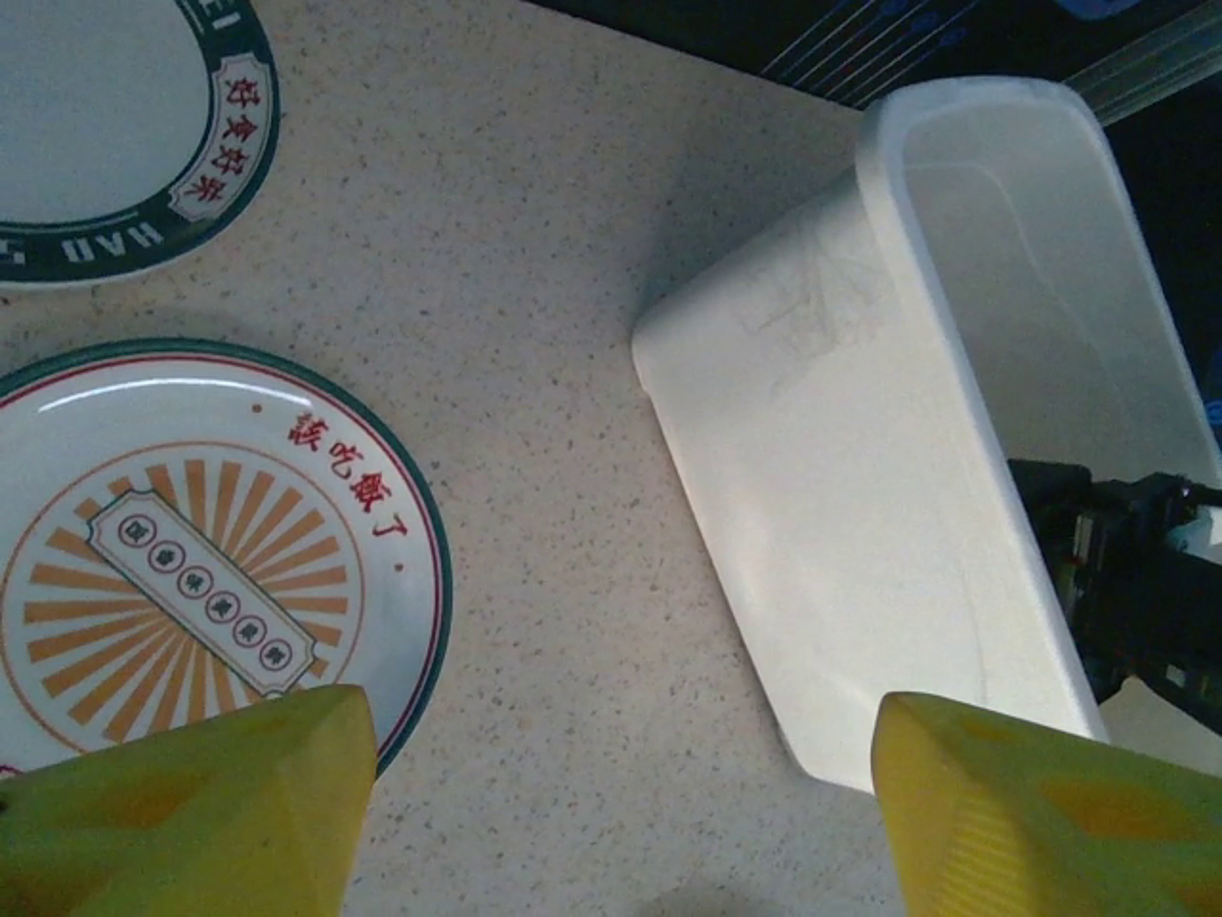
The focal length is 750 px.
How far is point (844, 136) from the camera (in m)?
0.569
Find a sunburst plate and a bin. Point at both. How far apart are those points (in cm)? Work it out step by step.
Sunburst plate: at (191, 554), depth ≈ 25.8 cm
Bin: at (841, 478), depth ≈ 30.6 cm
Difference in the image plane ≈ 24.3 cm
Depth difference = 30.6 − 25.8 = 4.8 cm
Distance = √(difference in the image plane² + depth difference²) = √(24.3² + 4.8²) = 24.8 cm
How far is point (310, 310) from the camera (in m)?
0.305
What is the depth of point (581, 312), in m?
0.387
